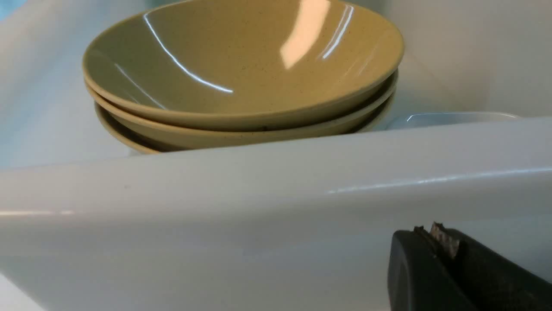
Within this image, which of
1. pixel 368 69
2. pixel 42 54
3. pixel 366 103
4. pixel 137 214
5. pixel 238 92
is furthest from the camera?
pixel 42 54

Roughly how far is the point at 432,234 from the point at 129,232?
0.103 metres

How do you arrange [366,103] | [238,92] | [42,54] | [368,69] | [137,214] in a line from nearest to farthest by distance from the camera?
[137,214]
[366,103]
[368,69]
[238,92]
[42,54]

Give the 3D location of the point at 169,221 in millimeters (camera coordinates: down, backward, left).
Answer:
(22, -140, 39)

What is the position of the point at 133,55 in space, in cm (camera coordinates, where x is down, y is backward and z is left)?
(-8.2, -30.6, 11.4)

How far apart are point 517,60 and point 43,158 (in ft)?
1.439

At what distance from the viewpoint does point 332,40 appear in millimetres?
347

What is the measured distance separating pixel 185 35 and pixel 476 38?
0.959ft

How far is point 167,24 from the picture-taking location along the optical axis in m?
0.342

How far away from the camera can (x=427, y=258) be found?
97mm

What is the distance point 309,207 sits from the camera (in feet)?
0.460

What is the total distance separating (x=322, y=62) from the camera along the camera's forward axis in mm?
346

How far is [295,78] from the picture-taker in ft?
1.162

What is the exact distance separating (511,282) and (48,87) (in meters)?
0.509

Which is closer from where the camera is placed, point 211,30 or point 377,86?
point 377,86

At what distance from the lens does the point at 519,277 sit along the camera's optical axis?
89 millimetres

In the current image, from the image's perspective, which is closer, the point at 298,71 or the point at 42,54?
the point at 298,71

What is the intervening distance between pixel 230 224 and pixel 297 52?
0.257m

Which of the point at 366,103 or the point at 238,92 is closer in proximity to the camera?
the point at 366,103

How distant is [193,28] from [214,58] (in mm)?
31

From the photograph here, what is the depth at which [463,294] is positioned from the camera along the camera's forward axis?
8.4cm

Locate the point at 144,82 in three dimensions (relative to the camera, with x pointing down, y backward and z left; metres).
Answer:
(-0.061, -0.307, 0.105)

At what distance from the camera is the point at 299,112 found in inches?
7.83
